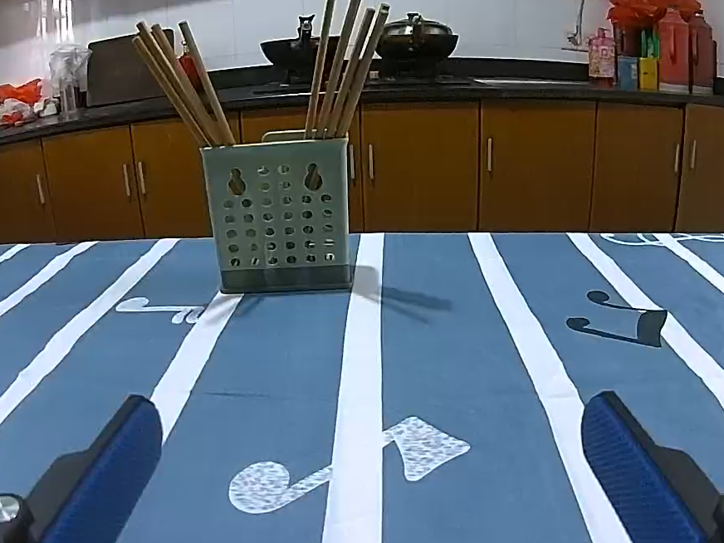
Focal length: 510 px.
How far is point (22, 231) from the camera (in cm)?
159.6
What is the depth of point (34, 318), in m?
0.425
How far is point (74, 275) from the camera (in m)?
0.526
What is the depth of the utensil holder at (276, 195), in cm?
47.3
